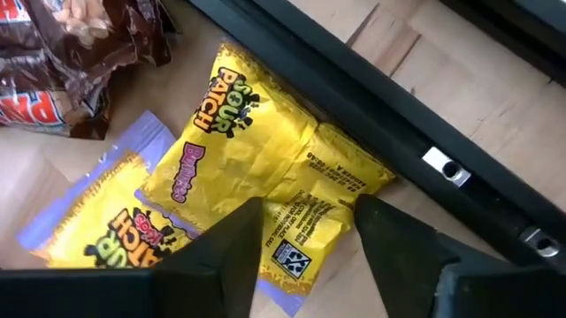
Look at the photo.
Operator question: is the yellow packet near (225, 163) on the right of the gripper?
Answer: no
